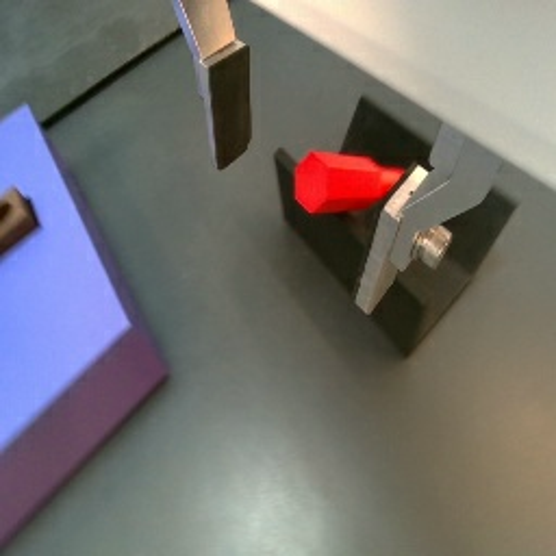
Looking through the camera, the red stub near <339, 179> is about 16.8 cm away.
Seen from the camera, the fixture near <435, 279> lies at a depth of 21.3 cm.
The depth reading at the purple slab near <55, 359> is 17.7 cm.
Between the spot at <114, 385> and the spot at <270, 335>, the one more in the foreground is the spot at <114, 385>.
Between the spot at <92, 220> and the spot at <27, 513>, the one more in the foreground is the spot at <27, 513>.
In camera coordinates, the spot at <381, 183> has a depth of 20.3 cm.
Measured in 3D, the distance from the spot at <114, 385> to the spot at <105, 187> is 17.9 cm.
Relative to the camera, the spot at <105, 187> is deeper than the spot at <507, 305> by 11.1 cm.
